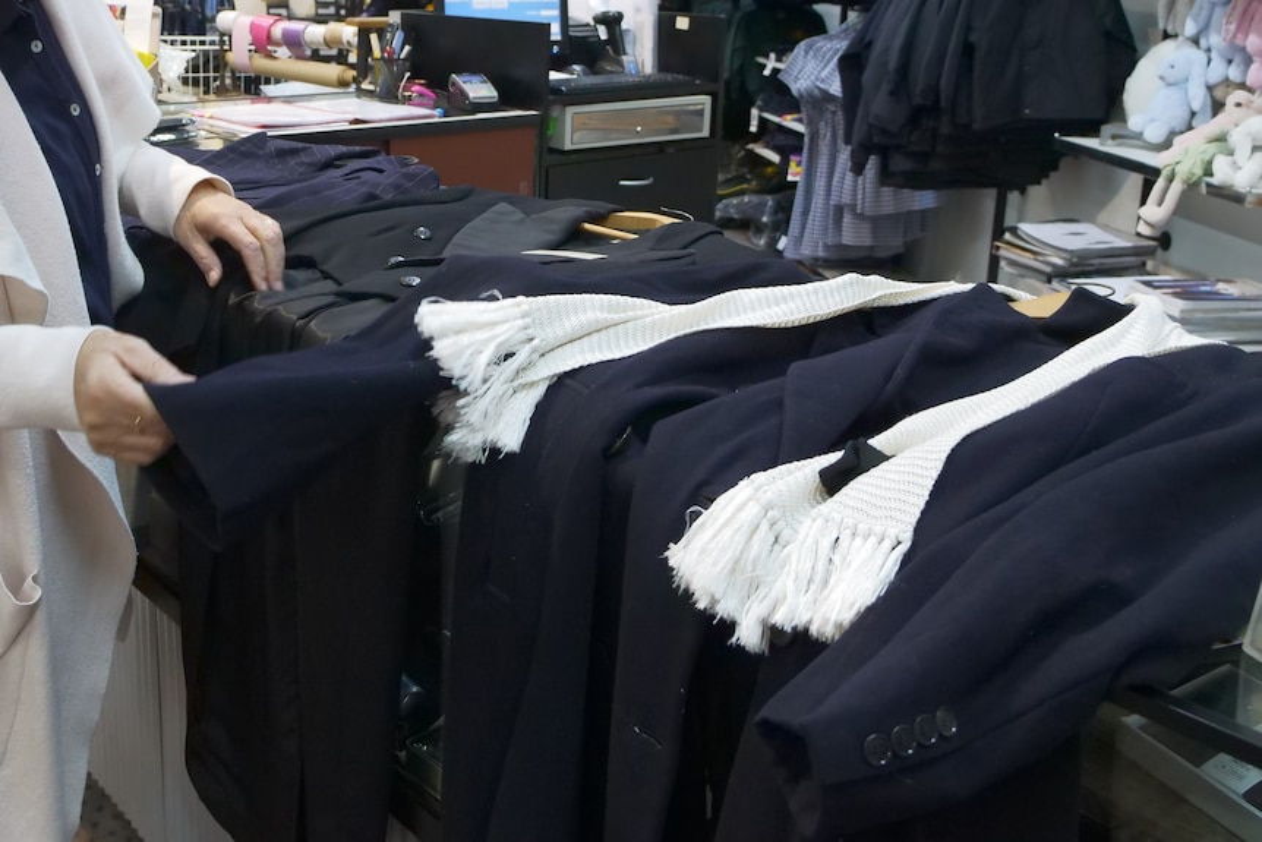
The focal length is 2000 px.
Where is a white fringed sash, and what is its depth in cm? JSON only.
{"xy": [609, 331], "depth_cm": 269.5}
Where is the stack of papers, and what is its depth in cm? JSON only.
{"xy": [306, 114], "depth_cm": 485.4}
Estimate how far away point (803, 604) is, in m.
2.358
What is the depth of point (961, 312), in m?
2.719
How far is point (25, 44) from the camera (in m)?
2.907
